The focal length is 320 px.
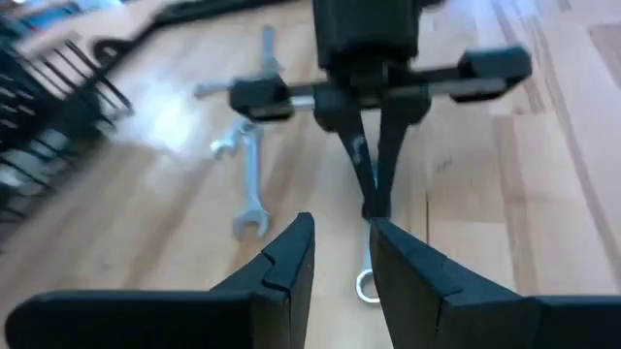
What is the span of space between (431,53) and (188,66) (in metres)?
0.363

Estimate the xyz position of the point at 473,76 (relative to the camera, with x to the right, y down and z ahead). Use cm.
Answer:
(10.0, -6.4, 19.5)

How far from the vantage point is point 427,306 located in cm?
6.3

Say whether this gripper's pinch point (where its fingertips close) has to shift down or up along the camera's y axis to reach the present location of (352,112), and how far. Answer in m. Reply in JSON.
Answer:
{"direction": "up", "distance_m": 0.062}

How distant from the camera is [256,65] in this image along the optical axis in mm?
427

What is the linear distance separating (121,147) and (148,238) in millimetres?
173

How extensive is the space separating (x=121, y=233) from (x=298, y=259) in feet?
0.883

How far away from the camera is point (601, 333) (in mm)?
36

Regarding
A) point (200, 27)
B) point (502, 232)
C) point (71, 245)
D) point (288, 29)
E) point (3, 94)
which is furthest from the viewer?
point (200, 27)

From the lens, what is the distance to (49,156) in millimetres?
330

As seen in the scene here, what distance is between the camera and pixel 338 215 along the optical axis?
230mm

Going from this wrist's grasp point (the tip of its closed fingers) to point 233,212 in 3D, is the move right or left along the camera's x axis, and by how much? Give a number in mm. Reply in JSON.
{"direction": "left", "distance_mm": 76}

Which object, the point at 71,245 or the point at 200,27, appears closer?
the point at 71,245

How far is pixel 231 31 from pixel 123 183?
342 mm

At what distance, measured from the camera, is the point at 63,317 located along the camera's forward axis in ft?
0.112

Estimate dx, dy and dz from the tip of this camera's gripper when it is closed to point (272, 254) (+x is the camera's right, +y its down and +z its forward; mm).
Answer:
(-20, -1, -35)

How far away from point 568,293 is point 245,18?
1.940 ft

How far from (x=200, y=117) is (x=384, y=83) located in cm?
25.5

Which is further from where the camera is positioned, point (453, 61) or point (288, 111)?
point (453, 61)

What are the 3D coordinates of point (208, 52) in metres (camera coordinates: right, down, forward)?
(-0.171, -0.203, 0.507)

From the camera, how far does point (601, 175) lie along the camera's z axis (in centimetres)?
19.6

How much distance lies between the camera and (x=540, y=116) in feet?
0.784

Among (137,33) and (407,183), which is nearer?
(407,183)

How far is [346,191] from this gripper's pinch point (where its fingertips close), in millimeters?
134

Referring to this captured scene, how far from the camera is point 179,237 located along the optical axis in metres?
0.258

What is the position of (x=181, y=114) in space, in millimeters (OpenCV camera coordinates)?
(-166, -79, 396)

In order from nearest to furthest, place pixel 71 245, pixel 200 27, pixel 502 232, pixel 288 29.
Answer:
pixel 502 232, pixel 71 245, pixel 288 29, pixel 200 27
